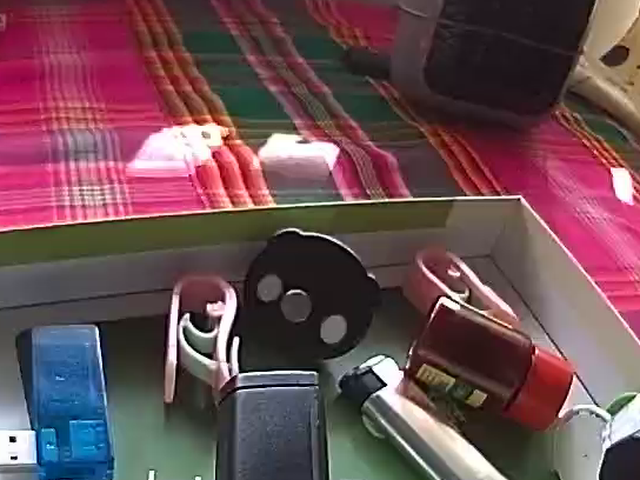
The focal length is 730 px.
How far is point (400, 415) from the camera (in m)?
0.23
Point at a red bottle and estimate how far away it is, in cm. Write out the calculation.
Location: (477, 360)
Edges: (472, 407), (512, 327)
Span in the image = √((512 - 472)² + (407 - 327)²) = 89 px
Real span ≈ 3.0 cm
Depth = focal length × real span / span in the image = 730 × 3.0 / 89 = 24.6 cm
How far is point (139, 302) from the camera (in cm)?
25.3
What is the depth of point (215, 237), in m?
0.25
